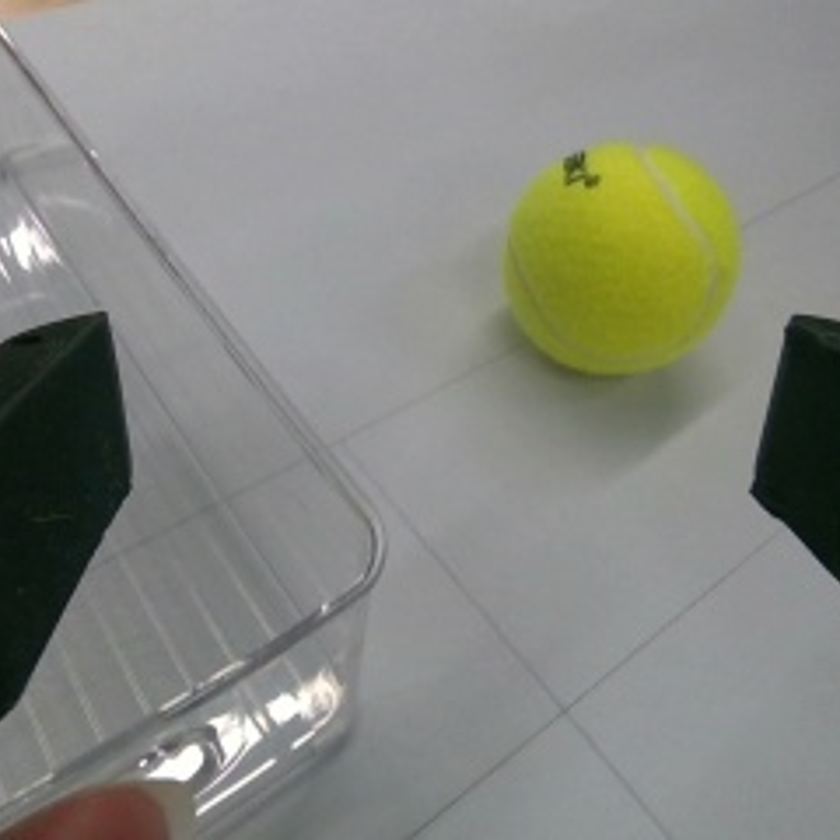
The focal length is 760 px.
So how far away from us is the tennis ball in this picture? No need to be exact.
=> Measured from the camera, the tennis ball is 19 cm away.
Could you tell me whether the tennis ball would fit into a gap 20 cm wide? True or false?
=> True
